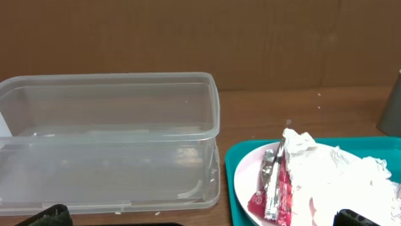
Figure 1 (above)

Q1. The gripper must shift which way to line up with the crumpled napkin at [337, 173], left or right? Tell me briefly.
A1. Going by the photo, right.

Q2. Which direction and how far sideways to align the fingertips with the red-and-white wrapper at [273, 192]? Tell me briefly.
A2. Around 76 millimeters to the right.

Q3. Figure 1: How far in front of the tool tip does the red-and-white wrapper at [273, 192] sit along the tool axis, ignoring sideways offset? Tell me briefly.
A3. Roughly 161 millimeters ahead of the tips.

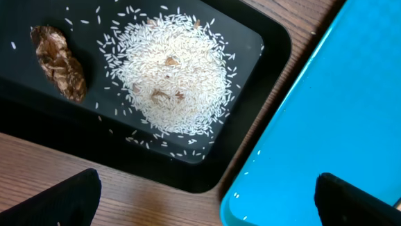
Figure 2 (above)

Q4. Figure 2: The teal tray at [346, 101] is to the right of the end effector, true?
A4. yep

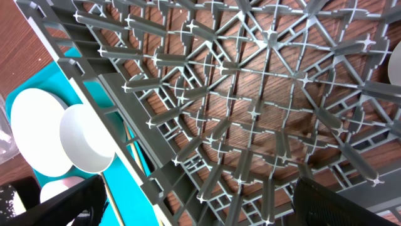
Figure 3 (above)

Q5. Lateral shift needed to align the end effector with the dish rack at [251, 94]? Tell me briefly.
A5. For the dish rack at [251, 94]: 71 millimeters to the right.

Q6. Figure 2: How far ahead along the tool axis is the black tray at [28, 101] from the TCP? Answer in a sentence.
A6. That'd be 124 millimeters.

